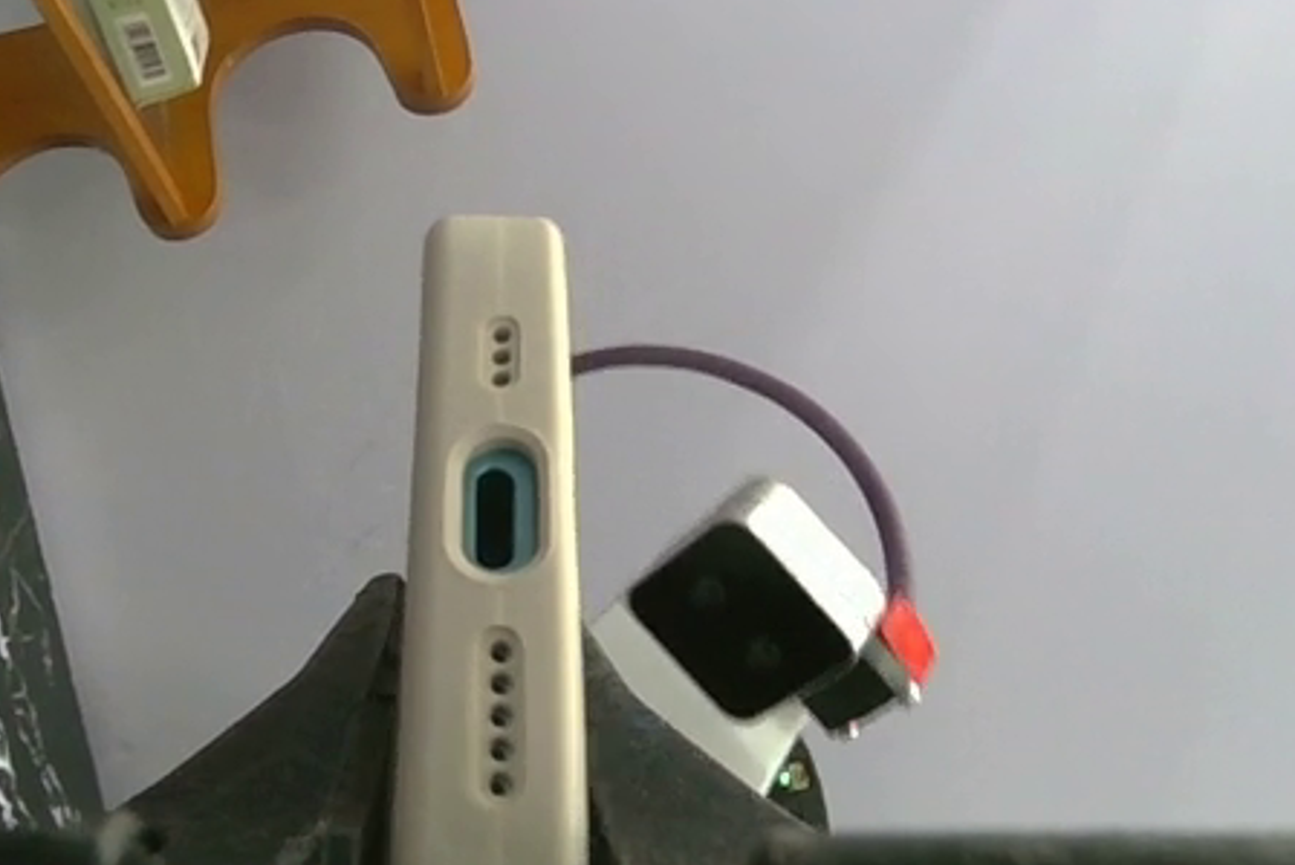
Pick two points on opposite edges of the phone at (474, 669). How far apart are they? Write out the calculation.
True size ≈ 1.3 cm
Edges: (403, 667), (579, 673)
Size in pixels = √((579 - 403)² + (673 - 667)²) = 176 px
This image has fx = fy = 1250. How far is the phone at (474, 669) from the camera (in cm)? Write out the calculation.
Distance from the camera = focal length × true size / size in pixels = 1250 × 1.3 / 176 = 9.2 cm
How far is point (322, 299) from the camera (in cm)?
76.7
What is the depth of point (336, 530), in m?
0.78
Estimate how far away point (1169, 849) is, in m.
0.04
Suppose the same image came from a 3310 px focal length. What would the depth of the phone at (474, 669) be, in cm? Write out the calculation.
Distance from the camera = focal length × true size / size in pixels = 3310 × 1.3 / 176 = 24.4 cm
